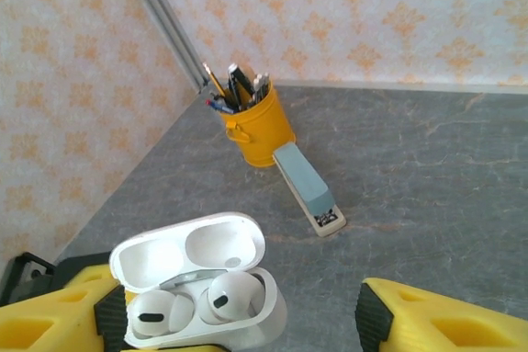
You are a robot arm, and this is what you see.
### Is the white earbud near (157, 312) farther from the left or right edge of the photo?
Right

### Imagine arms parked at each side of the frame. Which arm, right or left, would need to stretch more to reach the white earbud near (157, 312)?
Right

